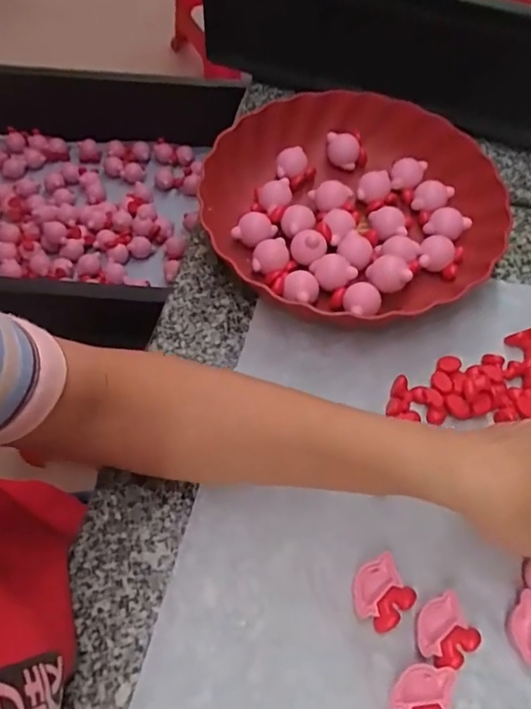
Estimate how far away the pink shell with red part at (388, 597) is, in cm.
32.9
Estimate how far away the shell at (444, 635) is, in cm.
31.9
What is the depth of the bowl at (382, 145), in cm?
47.1
